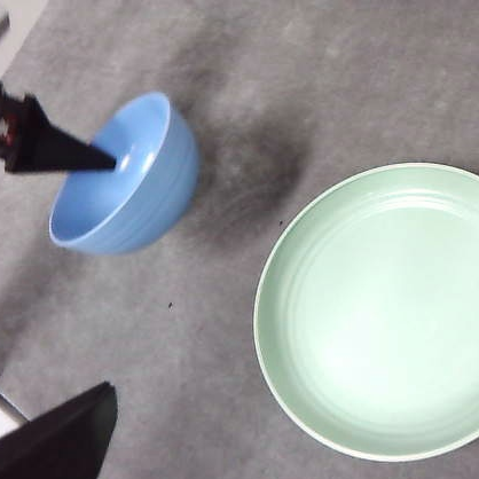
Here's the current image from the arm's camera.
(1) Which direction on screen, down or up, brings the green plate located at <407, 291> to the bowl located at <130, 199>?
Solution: Up
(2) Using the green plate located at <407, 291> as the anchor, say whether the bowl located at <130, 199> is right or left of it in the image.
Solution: Left
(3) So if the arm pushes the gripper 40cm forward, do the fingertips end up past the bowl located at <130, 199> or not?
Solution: Yep
